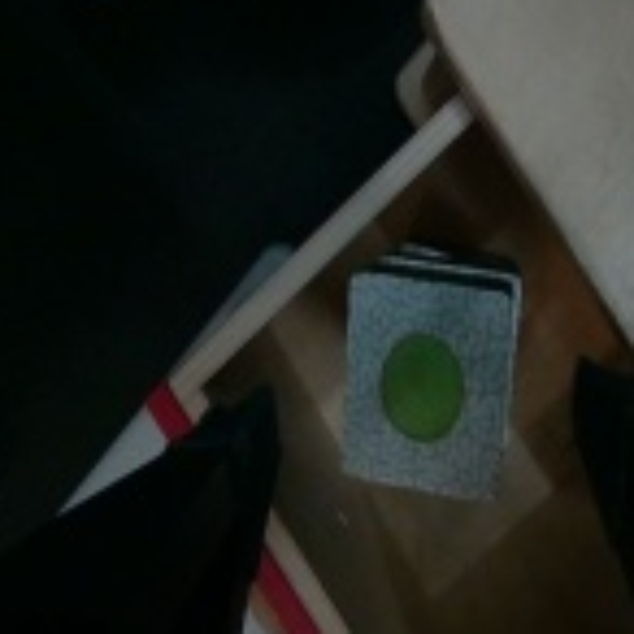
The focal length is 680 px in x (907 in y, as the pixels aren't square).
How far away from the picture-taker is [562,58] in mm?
127

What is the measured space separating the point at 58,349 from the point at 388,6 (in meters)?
0.149

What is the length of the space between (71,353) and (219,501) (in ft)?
0.533

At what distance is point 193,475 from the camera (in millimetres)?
106

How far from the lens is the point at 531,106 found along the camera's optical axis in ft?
0.420

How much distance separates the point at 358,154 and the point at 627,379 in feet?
0.449

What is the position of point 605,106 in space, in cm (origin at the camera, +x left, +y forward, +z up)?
(-5.6, 12.7, 3.1)

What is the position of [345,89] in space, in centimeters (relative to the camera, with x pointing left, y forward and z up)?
(-1.0, 24.2, 6.0)

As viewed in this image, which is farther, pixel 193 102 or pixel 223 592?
pixel 193 102

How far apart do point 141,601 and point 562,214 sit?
0.093 m

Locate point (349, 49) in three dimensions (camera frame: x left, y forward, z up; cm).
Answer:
(-1.2, 24.1, 7.0)

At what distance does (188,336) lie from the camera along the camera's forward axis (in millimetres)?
251

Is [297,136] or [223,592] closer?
[223,592]

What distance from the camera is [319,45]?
0.792ft

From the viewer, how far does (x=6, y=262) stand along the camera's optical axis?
0.254 m

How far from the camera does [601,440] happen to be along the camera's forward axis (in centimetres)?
12.6

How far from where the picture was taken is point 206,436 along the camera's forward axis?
0.118 metres

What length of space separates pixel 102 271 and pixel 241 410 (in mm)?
140

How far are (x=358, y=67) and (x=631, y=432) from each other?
0.157m

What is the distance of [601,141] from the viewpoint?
128 mm
